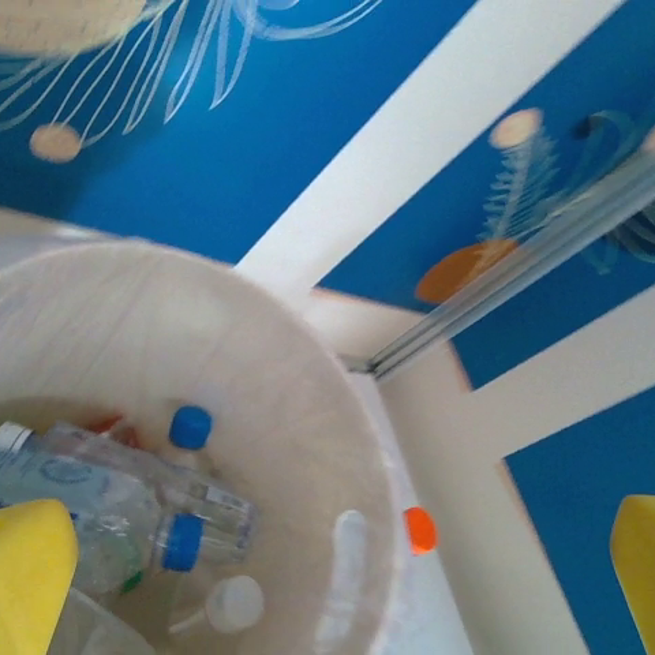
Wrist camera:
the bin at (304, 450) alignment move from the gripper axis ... Left by 0.023 m / down by 0.178 m
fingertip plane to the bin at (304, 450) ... 0.242 m
